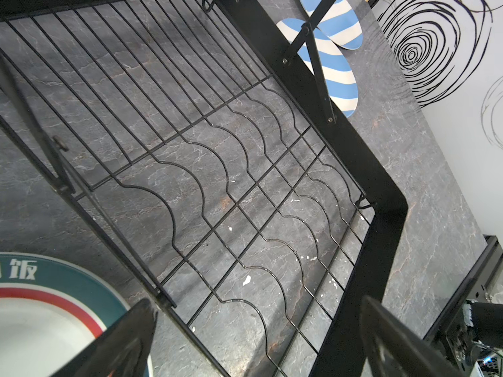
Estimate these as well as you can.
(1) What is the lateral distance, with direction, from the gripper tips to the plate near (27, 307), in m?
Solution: Left 0.158 metres
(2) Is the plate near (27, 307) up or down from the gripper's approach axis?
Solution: Down
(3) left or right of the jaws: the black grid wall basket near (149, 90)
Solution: Left
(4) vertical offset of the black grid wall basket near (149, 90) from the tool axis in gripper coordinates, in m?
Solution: Up 0.061 metres
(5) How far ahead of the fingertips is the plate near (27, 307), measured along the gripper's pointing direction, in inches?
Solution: ~1.4 inches
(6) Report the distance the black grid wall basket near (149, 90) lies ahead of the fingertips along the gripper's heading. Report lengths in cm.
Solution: ~19.4 centimetres
